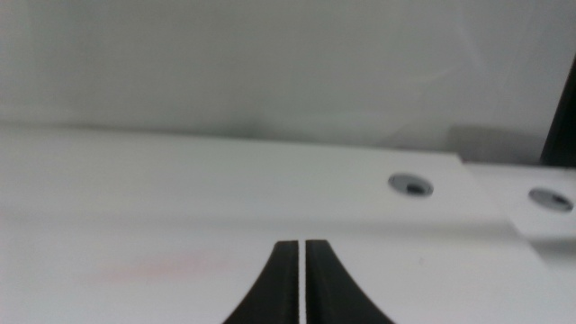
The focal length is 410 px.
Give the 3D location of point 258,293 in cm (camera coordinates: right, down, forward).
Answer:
(-0.5, 2.8, 8.6)

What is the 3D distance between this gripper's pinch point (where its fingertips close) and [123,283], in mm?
265

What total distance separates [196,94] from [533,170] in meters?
0.530

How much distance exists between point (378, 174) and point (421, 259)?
0.172 metres

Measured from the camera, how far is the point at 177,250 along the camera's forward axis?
0.375 m

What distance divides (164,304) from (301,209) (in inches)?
7.26

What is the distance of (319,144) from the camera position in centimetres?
63.7

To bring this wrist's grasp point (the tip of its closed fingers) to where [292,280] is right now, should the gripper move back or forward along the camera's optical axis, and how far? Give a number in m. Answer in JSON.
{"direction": "back", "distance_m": 0.026}

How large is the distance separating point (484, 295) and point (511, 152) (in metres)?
0.405

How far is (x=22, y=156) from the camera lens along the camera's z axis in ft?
1.626

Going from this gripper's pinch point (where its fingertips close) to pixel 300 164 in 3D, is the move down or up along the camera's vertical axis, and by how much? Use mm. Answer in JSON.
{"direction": "up", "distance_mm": 32}

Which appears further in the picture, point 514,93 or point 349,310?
point 514,93

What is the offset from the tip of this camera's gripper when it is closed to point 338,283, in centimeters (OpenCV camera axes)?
(0.5, -0.6, -2.9)

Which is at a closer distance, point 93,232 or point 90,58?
point 93,232

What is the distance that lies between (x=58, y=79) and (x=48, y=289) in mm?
329

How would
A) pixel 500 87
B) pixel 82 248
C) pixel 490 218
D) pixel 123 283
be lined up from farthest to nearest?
pixel 500 87
pixel 490 218
pixel 82 248
pixel 123 283

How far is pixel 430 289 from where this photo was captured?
36.4 cm

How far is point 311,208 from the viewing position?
0.457 meters

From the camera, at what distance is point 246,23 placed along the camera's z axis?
0.535 meters

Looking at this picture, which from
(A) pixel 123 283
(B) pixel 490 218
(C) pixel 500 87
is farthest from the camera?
(C) pixel 500 87

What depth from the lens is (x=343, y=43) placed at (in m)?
0.562

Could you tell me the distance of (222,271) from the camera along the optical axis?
35.8 centimetres

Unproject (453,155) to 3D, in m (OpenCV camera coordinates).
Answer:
(0.267, -0.014, 0.637)

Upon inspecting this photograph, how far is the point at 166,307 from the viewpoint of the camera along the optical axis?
1.045 ft

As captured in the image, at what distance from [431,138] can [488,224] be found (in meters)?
0.218

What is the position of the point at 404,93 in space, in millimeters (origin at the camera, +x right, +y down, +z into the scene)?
(184, -106, 612)

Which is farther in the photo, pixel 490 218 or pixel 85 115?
pixel 85 115
